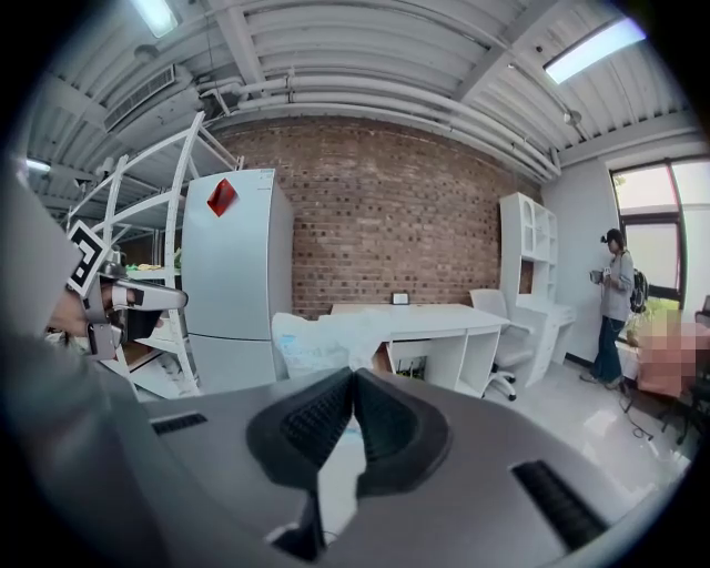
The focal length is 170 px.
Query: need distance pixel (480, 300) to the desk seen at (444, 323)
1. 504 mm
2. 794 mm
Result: 2
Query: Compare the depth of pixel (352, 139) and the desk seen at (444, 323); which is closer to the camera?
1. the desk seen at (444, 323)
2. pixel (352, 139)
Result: 1
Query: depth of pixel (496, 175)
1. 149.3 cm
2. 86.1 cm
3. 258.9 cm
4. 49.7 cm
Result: 1
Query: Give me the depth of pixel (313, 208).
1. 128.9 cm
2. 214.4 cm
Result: 1
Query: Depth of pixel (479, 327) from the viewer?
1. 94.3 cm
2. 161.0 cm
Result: 1
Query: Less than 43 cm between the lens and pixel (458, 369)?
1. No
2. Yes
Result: 1
